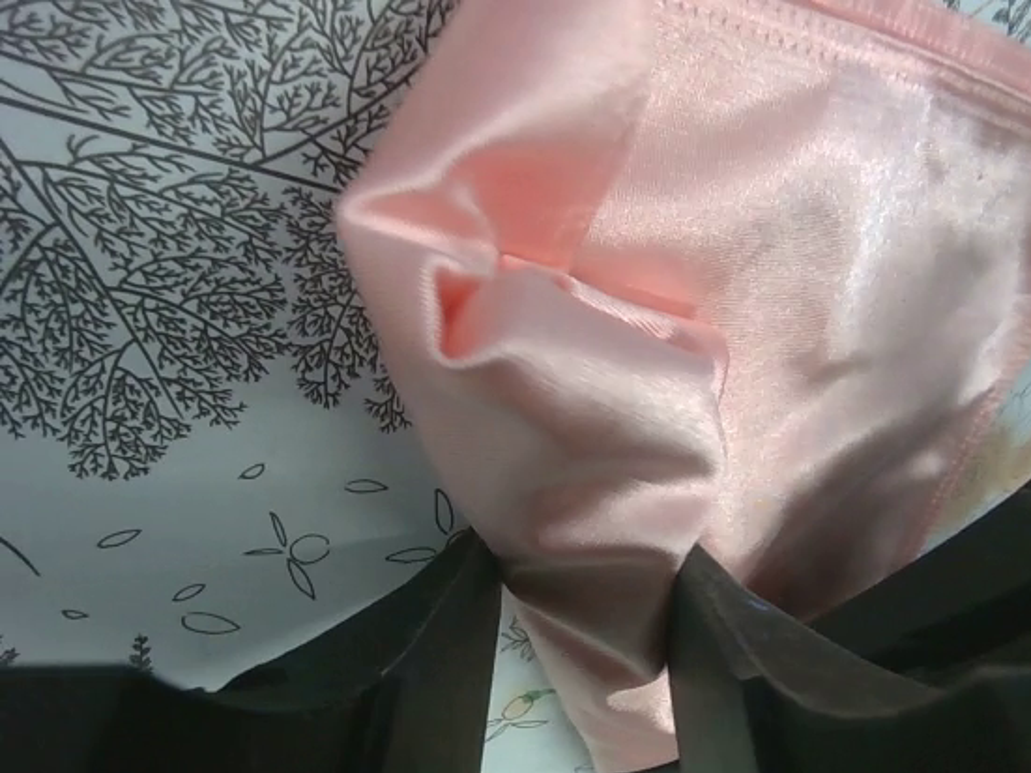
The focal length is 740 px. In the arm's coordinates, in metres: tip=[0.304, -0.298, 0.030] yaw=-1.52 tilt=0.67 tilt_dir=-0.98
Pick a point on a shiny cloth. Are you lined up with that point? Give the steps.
Shiny cloth: pixel (713, 270)
Going straight down, the gripper lands at: (577, 544)
Error right in the image ≈ 0.037 m
Error up in the image ≈ 0.048 m
Image right, in the arm's axes = (cos(yaw), sin(yaw)) = (cos(-1.52), sin(-1.52)) = (0.051, -0.999)
Image up, in the arm's axes = (-sin(yaw), cos(yaw)) = (0.999, 0.051)
Move = error right · image right + error up · image up = 0.037 · (0.051, -0.999) + 0.048 · (0.999, 0.051) = (0.050, -0.035) m
New position = tip + move = (0.304, -0.298) + (0.050, -0.035) = (0.354, -0.333) m
Length of the move = √(0.050² + (-0.035)²) = 0.061 m
Lined up (within 0.02 m)? 0.061 ≥ 0.02, so no
